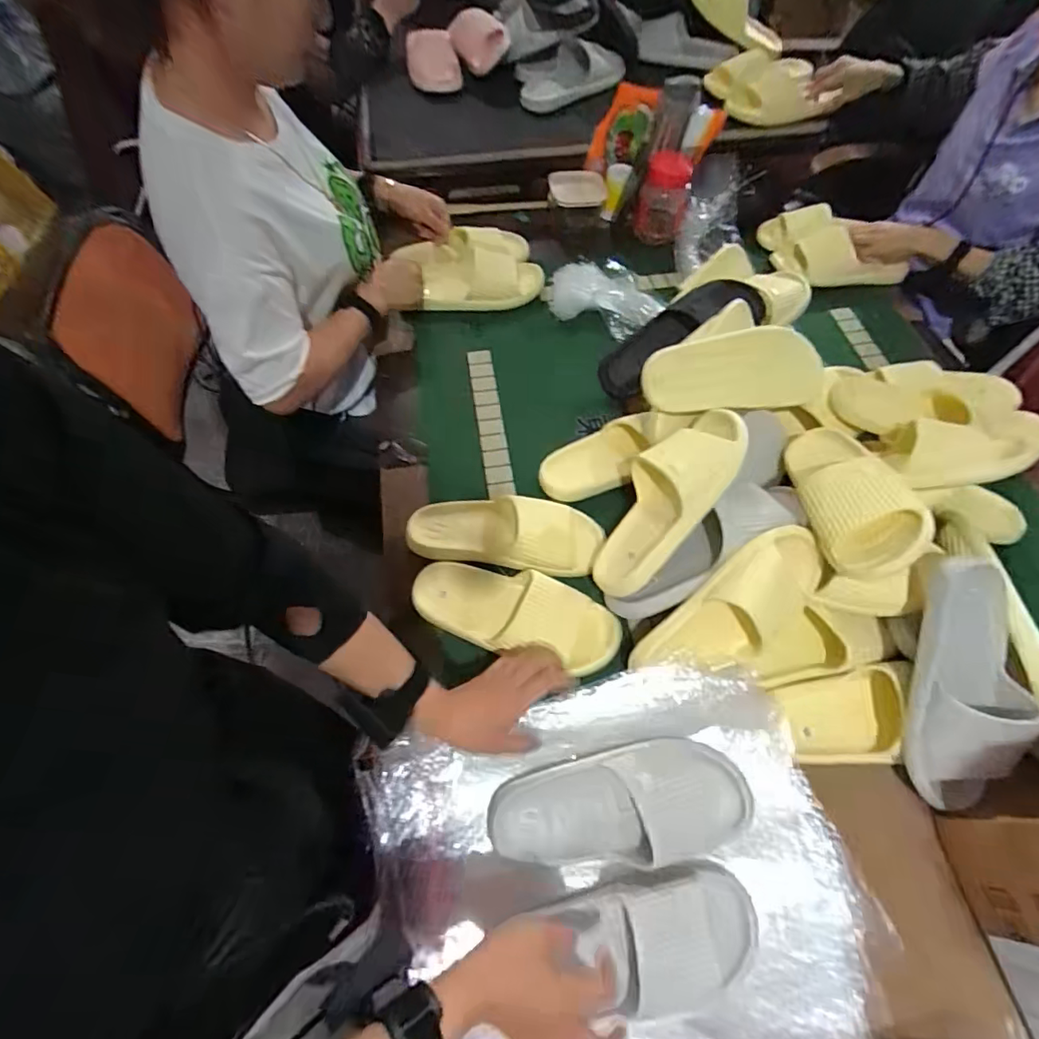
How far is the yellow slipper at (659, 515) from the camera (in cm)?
65.6
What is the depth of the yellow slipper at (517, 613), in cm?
66.6
